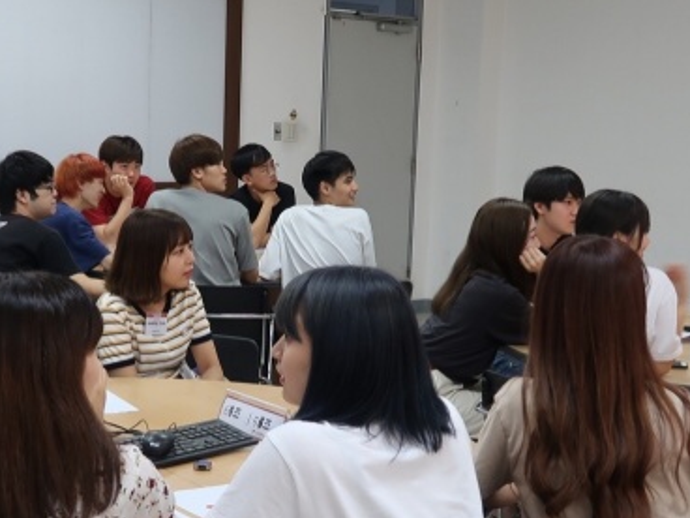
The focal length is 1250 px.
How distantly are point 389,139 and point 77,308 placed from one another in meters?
7.91

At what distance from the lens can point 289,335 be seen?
2.09 metres

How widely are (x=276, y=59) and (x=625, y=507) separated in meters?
6.79

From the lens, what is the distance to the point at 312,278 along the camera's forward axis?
2.05 metres

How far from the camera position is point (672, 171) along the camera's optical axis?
8.81 m

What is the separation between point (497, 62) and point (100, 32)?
11.1 ft

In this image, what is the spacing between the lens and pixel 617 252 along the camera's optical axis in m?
2.44

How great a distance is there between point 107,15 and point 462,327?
4.38 meters

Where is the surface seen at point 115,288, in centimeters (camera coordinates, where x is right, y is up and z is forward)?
(-68, -9, 367)

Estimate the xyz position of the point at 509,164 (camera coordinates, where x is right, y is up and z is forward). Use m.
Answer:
(1.25, 0.72, 9.79)

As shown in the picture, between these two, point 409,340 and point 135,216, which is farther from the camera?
point 135,216

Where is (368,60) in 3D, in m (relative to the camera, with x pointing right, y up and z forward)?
(0.16, 1.46, 9.40)

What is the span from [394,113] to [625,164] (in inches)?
69.5

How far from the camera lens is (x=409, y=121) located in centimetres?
973

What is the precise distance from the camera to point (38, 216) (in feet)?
17.2

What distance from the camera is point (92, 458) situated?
175 cm

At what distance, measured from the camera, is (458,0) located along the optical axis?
9741 millimetres

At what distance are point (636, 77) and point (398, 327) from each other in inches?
291

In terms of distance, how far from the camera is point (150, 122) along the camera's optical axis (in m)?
8.04
